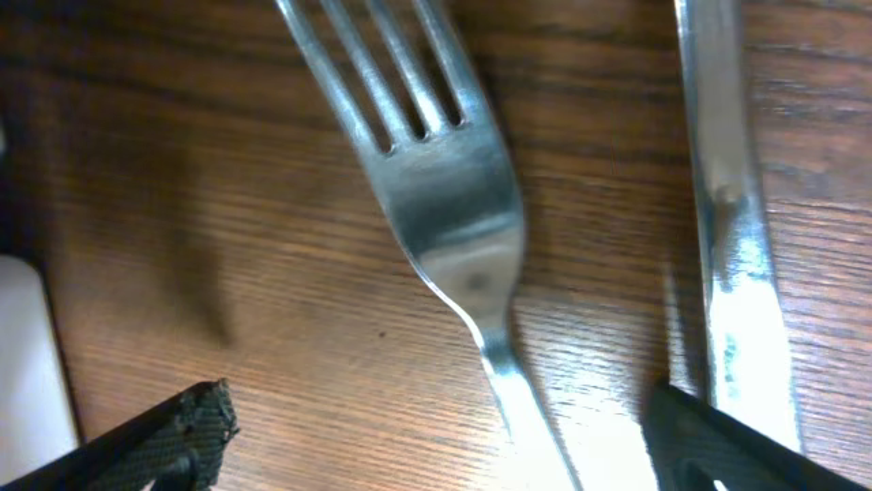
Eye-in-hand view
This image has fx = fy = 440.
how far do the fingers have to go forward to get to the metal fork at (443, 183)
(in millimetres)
approximately 12 millimetres
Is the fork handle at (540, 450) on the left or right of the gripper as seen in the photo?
right
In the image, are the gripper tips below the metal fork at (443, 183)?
yes
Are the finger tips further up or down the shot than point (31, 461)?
up
